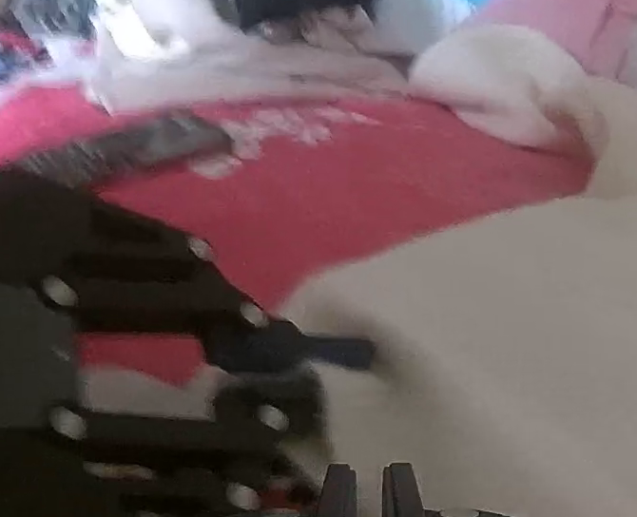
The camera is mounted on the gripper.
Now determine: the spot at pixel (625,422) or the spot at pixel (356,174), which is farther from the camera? the spot at pixel (356,174)
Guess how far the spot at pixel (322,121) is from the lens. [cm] 51.3cm
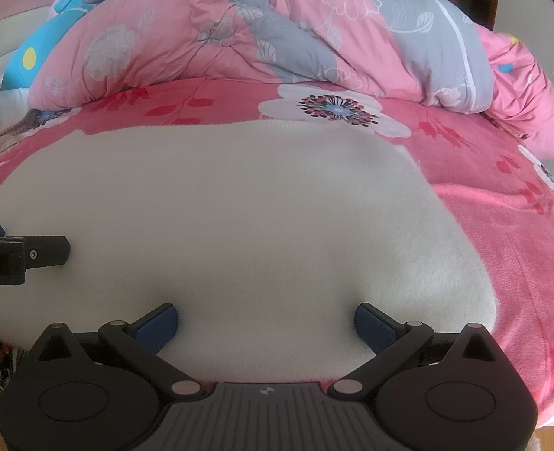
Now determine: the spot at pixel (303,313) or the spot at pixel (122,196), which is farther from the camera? the spot at pixel (122,196)
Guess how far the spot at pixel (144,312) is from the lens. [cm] 13.0cm
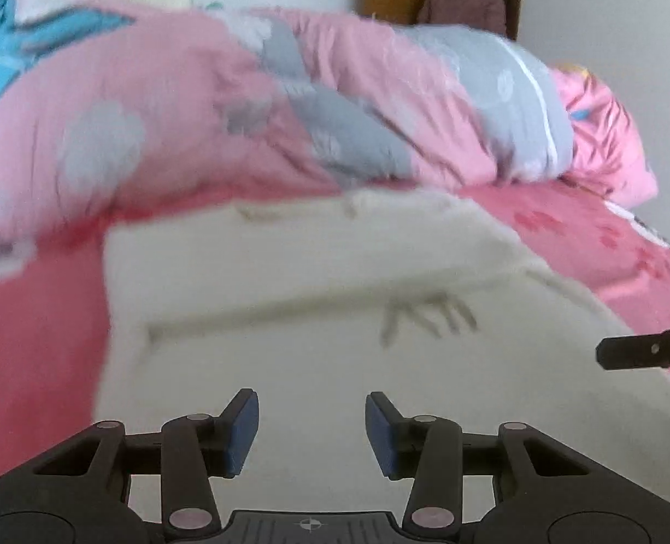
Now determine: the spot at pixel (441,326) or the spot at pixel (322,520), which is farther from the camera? the spot at pixel (441,326)
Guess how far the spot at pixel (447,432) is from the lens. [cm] 9.0cm
